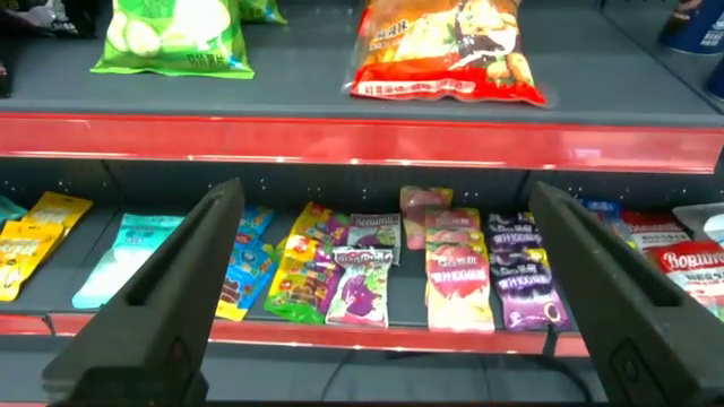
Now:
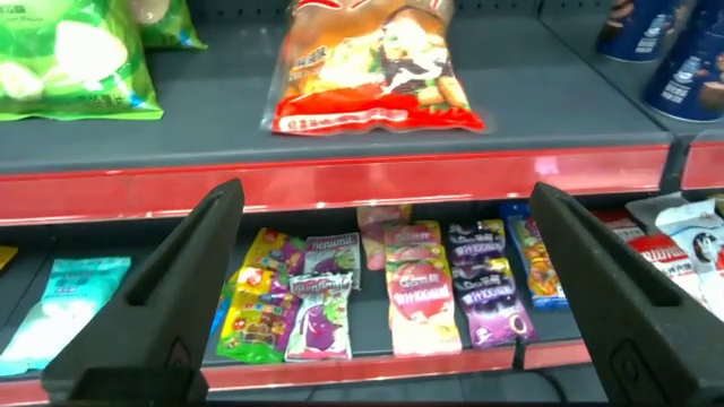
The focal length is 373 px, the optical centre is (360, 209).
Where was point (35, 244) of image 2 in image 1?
[107, 200]
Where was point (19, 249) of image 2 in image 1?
[94, 202]
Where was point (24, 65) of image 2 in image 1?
[148, 24]
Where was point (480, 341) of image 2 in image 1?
[513, 324]
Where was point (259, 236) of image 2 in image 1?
[306, 209]
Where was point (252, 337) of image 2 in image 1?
[297, 297]
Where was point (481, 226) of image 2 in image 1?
[521, 217]
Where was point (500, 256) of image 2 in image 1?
[538, 246]
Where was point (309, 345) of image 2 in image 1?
[349, 310]
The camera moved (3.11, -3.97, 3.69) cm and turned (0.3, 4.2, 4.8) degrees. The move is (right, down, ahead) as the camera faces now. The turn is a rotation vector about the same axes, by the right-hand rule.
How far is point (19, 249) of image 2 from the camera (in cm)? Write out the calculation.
In image 1: (94, 202)
Lens distortion: small
Corrected for the turn = (94, 202) rotated by (-0.3, -4.2, -4.8) degrees = (51, 228)
Parallax in x = 51 - 19 = 32 px
Pixels from centre = 51 - 360 = -309 px
Depth = (focal length × move right - pixels from centre × move ahead) / parallax = (373 × 3.11 - (-309) × 3.69) / 32 = (1160.03 - (-1140.21)) / 32 = 2300.24 / 32 = 71.9 cm
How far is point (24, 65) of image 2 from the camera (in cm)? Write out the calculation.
In image 1: (148, 24)
Lens distortion: small
Corrected for the turn = (148, 24) rotated by (-0.3, -4.2, -4.8) degrees = (95, 38)
Parallax in x = 95 - 24 = 71 px
Pixels from centre = 95 - 360 = -265 px
Depth = (focal length × move right - pixels from centre × move ahead) / parallax = (373 × 3.11 - (-265) × 3.69) / 71 = (1160.03 - (-977.85)) / 71 = 2137.88 / 71 = 30.1 cm
